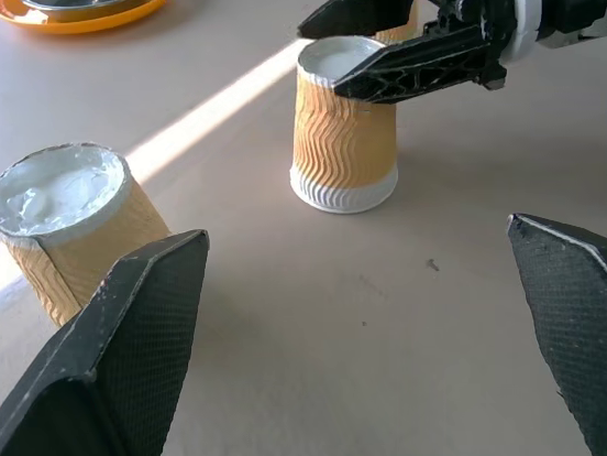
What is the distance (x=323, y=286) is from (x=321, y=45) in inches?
5.14

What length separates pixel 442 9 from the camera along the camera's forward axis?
0.21m

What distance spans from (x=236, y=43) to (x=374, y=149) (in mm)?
251

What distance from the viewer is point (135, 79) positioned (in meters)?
0.39

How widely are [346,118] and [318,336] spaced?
0.362ft

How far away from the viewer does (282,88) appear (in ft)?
1.20

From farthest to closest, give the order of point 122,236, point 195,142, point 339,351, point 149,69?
point 149,69 > point 195,142 > point 339,351 > point 122,236

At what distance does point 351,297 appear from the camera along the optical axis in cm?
22.5

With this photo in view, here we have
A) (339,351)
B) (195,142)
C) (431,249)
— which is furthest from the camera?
(195,142)

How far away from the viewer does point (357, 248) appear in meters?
0.25

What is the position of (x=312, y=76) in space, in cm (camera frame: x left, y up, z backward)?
(-0.5, 7.5, -21.3)

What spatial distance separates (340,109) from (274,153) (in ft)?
0.32

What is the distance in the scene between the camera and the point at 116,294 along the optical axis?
0.226 feet

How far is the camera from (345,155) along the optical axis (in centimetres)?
23.8

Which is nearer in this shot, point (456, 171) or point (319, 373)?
point (319, 373)

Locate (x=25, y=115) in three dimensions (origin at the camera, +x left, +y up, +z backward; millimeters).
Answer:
(226, 92, -355)

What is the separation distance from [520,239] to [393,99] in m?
0.14

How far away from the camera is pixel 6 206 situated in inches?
6.65

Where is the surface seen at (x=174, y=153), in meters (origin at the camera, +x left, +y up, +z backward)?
(0.092, 0.053, -0.312)

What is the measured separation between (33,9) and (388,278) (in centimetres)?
47.0

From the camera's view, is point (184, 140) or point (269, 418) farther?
point (184, 140)

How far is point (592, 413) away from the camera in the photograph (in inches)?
2.72

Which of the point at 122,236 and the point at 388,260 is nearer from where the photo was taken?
the point at 122,236
